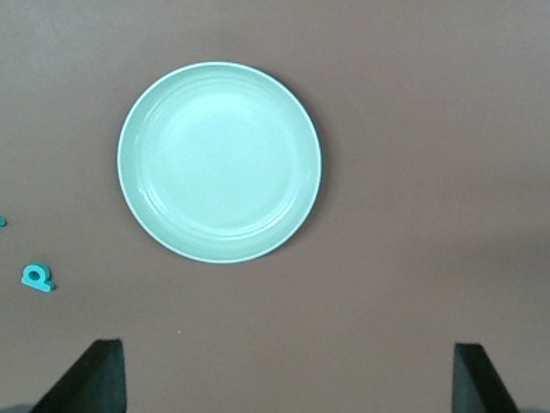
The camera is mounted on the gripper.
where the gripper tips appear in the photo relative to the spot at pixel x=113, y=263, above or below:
below
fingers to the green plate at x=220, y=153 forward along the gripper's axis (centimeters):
40.3
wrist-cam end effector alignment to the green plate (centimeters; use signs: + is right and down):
-9.7, -1.2
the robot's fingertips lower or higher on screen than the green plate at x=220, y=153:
lower
